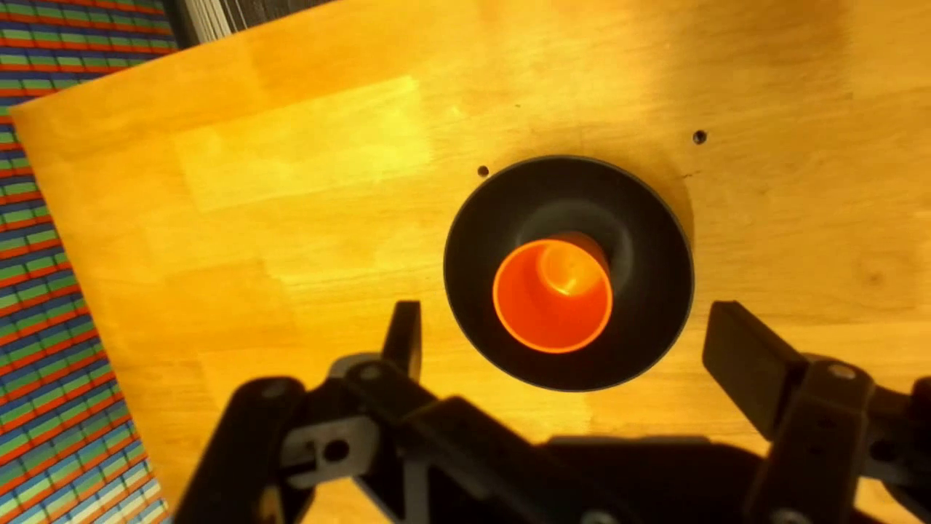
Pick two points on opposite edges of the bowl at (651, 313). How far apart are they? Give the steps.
True size ≈ 17.5 cm
Opposite edges: (444, 273), (692, 273)
Apparent size = 692 - 444 = 248 px
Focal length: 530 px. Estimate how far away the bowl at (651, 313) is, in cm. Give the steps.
Depth = focal length × true size / apparent size = 530 × 17.5 / 248 = 37.4 cm
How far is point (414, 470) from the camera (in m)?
0.095
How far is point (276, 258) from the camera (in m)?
0.539
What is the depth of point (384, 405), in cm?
10.4
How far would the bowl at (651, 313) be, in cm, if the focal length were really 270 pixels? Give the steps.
Depth = focal length × true size / apparent size = 270 × 17.5 / 248 = 19.1 cm
